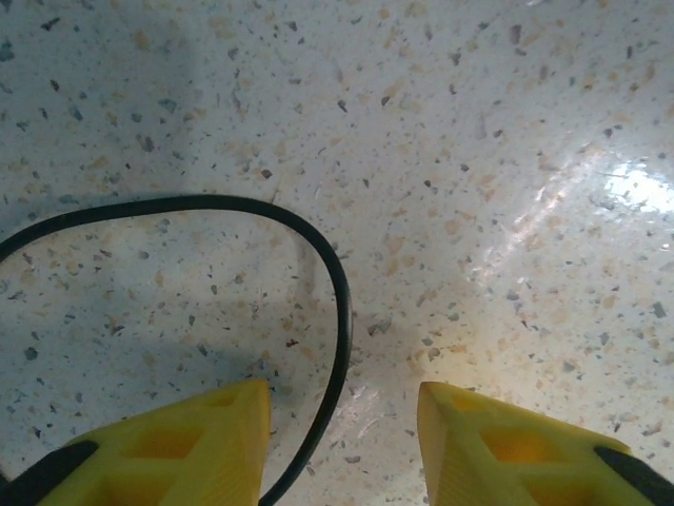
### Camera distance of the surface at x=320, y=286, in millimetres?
95 millimetres

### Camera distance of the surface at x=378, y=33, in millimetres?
82 millimetres

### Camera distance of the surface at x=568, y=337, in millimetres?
95 millimetres

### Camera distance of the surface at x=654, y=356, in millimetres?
95 millimetres

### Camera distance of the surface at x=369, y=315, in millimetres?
96 millimetres

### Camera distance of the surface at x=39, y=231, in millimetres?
93 millimetres

